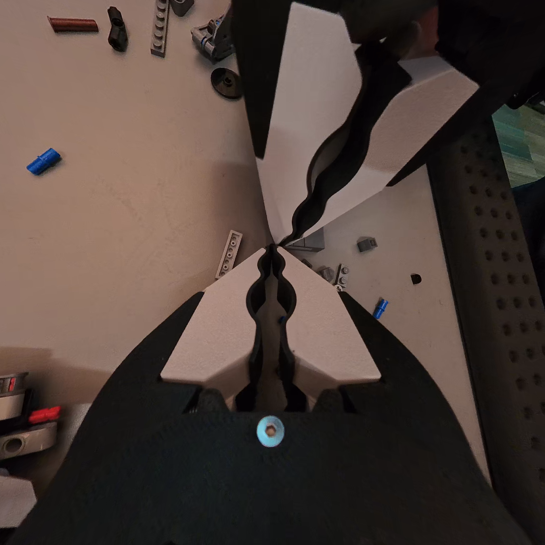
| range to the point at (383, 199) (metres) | 0.202 |
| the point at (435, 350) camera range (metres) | 0.189 |
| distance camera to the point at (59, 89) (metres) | 0.129 |
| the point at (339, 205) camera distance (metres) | 0.108 |
